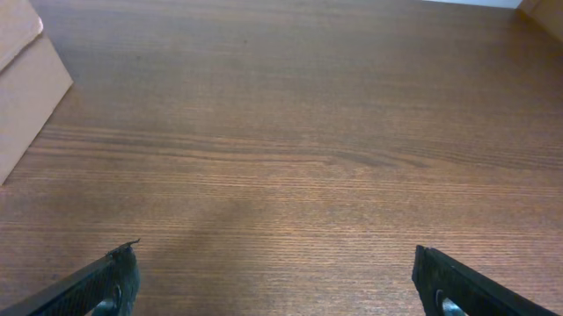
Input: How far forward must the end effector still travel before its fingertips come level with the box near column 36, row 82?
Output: Something like 0.184 m.
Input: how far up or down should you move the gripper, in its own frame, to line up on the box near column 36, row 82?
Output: The gripper should go 0.027 m up.
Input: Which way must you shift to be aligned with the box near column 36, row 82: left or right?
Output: The answer is left.
